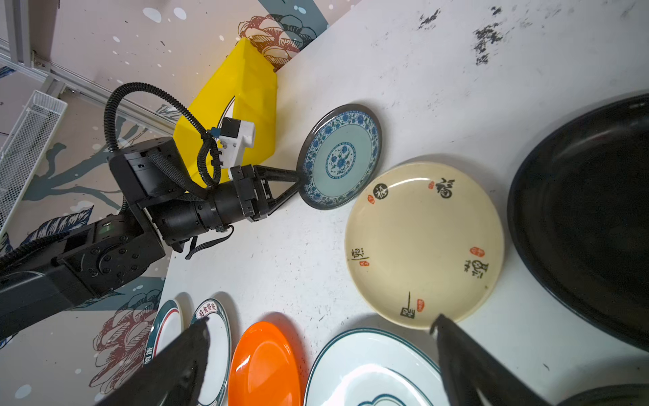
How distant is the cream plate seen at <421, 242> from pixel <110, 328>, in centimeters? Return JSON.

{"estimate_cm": 82.8}

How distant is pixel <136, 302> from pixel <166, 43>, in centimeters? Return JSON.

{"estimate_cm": 66.1}

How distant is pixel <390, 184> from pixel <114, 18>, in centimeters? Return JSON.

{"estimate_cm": 67.5}

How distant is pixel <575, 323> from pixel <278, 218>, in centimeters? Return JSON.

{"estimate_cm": 35.4}

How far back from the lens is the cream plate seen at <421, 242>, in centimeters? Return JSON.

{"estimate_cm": 23.3}

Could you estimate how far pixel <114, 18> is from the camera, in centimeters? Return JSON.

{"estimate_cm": 49.1}

